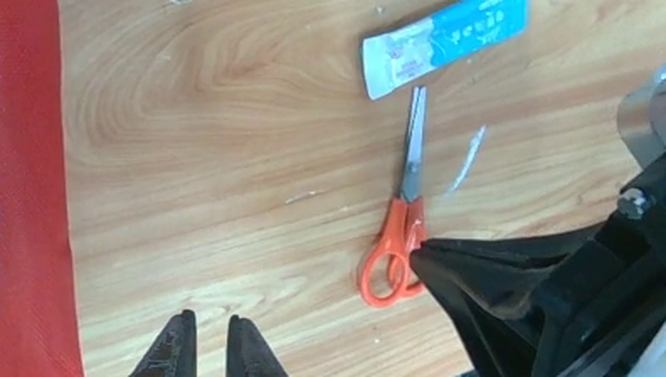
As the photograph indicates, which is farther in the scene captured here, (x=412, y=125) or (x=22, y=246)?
(x=412, y=125)

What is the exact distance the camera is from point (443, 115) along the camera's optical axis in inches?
12.06

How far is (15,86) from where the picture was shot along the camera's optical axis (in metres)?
0.18

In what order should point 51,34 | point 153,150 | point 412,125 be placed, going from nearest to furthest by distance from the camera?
point 51,34 < point 153,150 < point 412,125

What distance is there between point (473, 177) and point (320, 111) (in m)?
0.08

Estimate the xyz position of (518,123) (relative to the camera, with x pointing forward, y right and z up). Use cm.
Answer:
(32.9, 7.7, 2.7)

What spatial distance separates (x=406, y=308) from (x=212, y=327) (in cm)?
9.3

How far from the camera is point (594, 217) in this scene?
37.4 cm

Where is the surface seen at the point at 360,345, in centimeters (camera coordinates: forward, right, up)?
(32.5, 1.2, -7.0)

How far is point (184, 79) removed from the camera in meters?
0.24

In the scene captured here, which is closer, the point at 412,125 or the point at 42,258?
the point at 42,258

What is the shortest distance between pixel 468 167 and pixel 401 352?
0.09 m

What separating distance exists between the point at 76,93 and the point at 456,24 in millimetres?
144

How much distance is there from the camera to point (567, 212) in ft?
1.19

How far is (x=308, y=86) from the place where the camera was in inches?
10.64

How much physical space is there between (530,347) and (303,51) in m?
0.13

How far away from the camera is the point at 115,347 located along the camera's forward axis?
26.3 cm

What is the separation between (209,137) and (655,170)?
0.482ft

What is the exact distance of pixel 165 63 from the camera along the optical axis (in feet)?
0.79

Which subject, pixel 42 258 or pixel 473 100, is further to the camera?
pixel 473 100

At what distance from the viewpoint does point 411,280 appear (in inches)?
12.86

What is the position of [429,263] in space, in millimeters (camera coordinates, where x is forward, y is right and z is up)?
(277, 35, -28)

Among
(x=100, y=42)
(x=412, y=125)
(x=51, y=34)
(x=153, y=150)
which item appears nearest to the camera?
(x=51, y=34)
